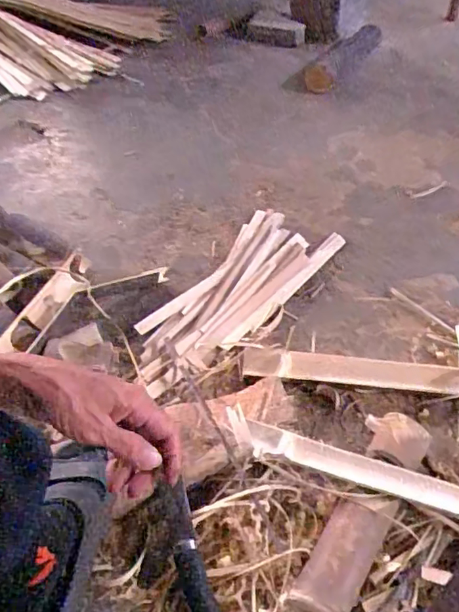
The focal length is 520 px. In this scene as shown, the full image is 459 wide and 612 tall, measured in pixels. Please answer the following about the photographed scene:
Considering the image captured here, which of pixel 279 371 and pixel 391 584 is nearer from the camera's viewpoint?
pixel 391 584

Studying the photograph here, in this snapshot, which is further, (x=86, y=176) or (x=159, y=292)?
(x=86, y=176)

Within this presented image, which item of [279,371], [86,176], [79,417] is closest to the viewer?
[79,417]

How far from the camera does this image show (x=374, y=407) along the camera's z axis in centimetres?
85.8

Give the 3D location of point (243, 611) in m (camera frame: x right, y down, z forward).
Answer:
(0.018, 0.375, 0.647)

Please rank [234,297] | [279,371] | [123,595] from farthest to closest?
[234,297], [279,371], [123,595]

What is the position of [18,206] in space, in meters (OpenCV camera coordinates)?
(-0.452, -0.213, 1.115)

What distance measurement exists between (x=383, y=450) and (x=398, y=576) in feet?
0.53

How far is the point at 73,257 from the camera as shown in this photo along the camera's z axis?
3.468 feet

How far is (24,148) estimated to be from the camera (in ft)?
4.35

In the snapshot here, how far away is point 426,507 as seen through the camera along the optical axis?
2.324 feet

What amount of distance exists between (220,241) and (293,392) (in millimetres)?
477

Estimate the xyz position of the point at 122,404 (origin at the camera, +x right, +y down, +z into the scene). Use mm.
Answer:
(-86, 80, 423)

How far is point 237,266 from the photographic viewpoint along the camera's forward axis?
1.05 m

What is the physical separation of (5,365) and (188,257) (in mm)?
737

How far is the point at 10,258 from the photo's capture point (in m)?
1.05

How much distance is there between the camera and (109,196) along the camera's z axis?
4.100 ft

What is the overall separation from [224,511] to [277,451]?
109 millimetres

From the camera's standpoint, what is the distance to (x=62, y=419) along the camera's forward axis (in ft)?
1.33

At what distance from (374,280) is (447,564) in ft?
1.88

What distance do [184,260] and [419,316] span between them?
490 mm

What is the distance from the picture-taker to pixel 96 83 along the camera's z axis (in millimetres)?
1606

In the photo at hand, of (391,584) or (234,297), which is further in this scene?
(234,297)
